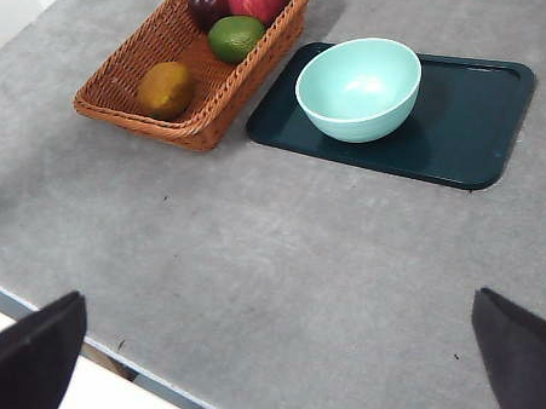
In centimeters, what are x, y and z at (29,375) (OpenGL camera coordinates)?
(-4.4, -3.1, -10.2)

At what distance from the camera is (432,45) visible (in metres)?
0.604

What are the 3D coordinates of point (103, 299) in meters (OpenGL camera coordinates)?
(-0.156, -0.088, -0.513)

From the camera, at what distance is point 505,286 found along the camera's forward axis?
1.368 ft

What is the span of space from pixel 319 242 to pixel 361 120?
0.382ft

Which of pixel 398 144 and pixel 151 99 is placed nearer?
pixel 398 144

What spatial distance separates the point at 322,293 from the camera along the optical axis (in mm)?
455

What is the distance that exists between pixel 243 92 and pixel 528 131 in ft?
0.961

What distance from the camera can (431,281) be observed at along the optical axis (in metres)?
0.436

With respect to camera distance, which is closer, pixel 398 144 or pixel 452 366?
pixel 452 366

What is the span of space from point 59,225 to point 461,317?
41.4cm

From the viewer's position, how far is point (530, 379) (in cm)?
10.0

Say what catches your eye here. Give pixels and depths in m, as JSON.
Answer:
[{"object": "wicker basket", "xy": [131, 103], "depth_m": 0.668}, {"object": "teal bowl", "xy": [358, 87], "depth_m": 0.564}, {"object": "yellow-brown fruit", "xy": [167, 88], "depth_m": 0.595}, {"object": "green fruit", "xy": [235, 36], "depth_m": 0.621}, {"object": "dark purple fruit", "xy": [207, 5], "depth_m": 0.669}, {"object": "plate", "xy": [465, 124], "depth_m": 0.519}]

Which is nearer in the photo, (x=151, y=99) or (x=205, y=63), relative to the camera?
(x=151, y=99)

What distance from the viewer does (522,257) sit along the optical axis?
42.7 cm

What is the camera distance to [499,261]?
0.430 meters

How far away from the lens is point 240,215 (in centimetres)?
53.0

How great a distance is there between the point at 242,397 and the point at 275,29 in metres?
0.389
